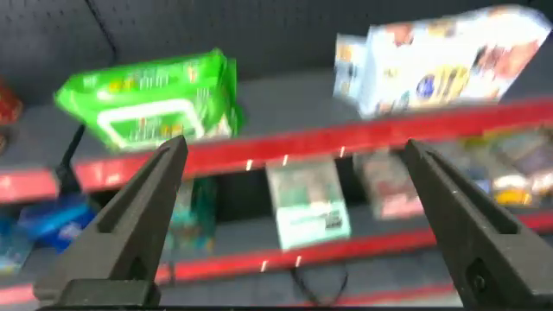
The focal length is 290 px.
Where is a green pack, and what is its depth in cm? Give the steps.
Position in the image: (149, 102)
Edges: (73, 115), (235, 91)
Apparent size = sqrt((235 - 73)**2 + (115 - 91)**2) = 164 px
True size ~ 19.3 cm
Depth = focal length * true size / apparent size = 290 * 19.3 / 164 = 34.1 cm
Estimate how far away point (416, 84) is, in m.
0.37
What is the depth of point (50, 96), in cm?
48.7
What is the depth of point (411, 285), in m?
1.03
